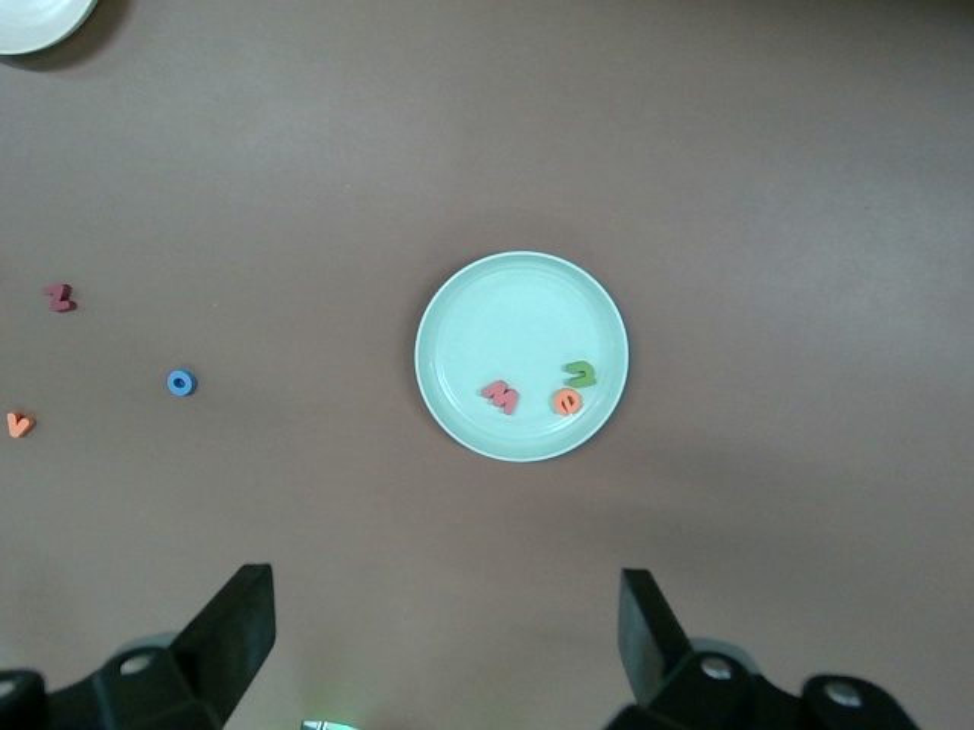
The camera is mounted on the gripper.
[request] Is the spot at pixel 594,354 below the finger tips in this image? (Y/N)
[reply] N
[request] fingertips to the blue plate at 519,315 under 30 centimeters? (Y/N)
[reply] N
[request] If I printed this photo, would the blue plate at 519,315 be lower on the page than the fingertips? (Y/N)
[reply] N
